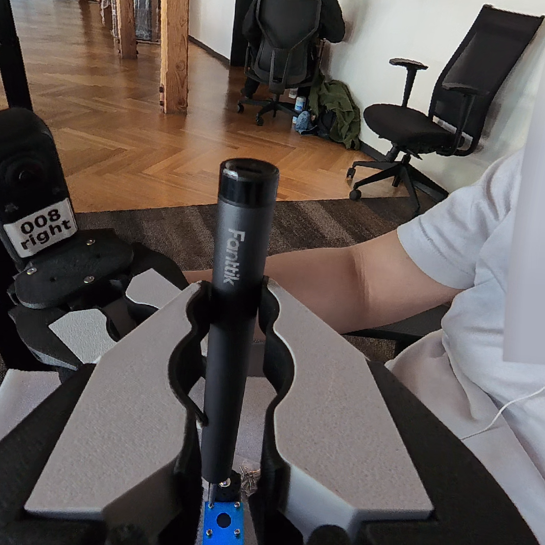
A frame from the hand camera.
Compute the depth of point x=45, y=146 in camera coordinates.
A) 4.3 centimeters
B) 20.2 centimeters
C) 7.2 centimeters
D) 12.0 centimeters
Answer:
B
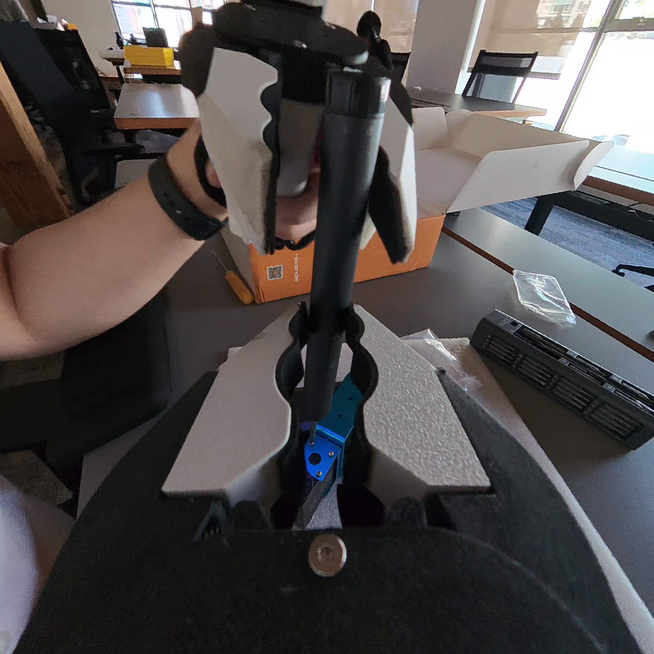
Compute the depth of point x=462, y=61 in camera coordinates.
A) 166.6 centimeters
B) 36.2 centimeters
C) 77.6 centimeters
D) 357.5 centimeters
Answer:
D
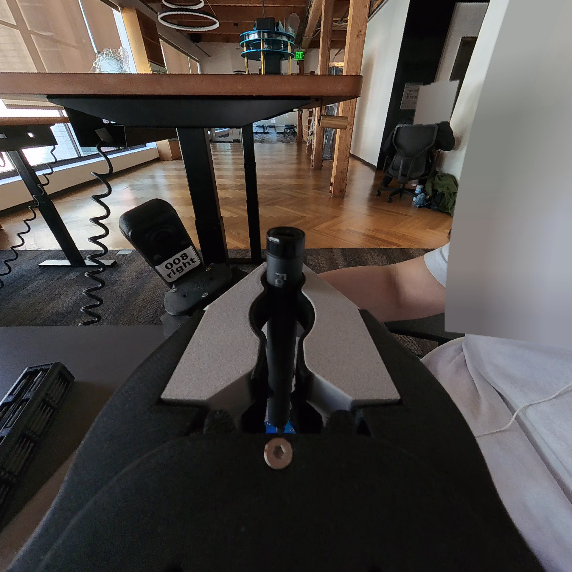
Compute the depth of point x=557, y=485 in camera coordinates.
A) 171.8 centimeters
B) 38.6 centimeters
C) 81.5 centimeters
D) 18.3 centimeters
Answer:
D
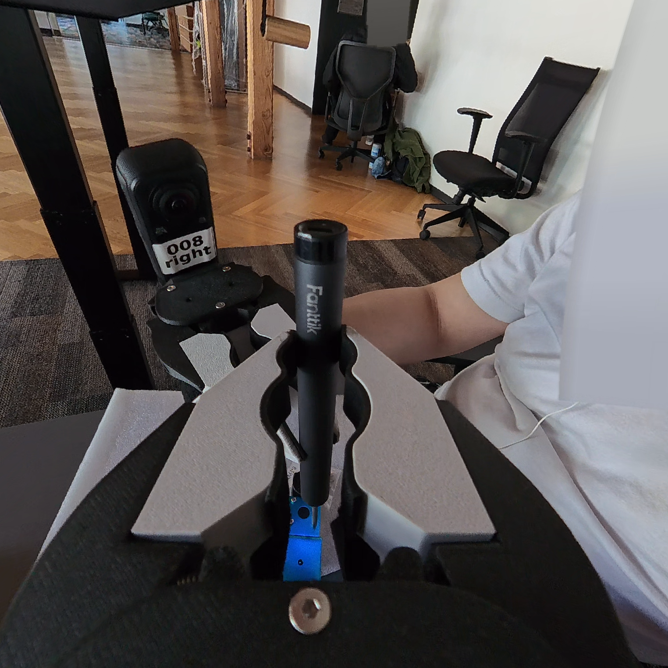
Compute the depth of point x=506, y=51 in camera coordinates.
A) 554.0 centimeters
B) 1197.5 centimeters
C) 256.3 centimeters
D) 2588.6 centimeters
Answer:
C
